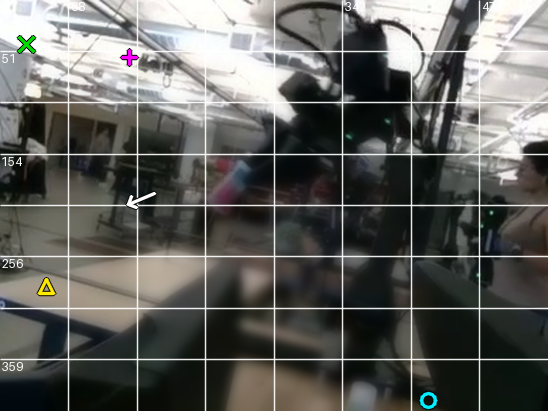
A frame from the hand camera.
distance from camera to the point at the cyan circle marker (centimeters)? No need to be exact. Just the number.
70
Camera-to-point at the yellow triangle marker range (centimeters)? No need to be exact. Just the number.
46
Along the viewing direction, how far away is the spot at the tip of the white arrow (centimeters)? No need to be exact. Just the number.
515
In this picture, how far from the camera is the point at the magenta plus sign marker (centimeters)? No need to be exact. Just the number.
504
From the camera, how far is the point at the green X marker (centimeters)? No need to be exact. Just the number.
479
